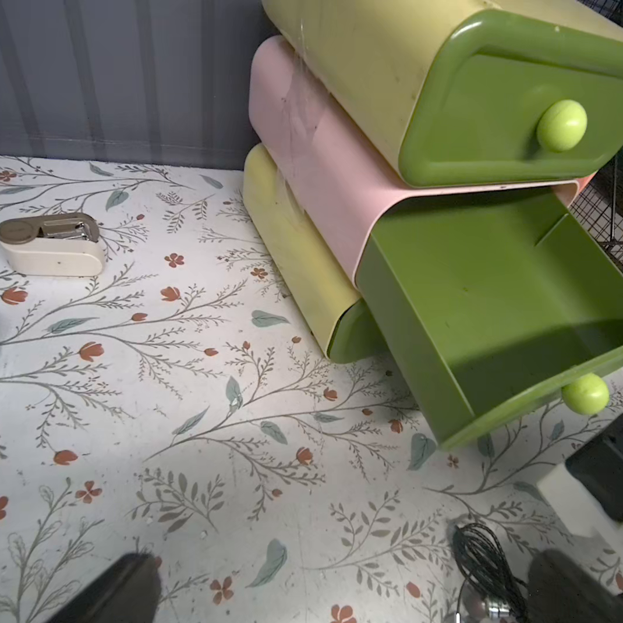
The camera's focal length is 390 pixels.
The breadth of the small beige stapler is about 46 mm.
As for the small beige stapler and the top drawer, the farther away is the small beige stapler.
